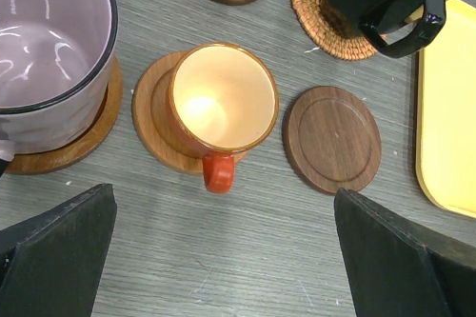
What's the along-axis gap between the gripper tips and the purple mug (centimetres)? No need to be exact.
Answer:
10 centimeters
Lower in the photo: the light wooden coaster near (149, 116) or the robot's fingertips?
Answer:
the robot's fingertips
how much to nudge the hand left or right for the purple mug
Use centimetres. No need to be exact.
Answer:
left 11 centimeters
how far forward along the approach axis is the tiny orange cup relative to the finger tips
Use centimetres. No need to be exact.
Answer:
8 centimeters
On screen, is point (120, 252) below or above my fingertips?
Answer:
below
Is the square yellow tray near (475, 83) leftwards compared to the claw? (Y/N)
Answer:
N
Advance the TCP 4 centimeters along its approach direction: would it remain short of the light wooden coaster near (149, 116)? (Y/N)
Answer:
Y
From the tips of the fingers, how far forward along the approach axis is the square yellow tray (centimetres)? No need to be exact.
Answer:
21 centimeters
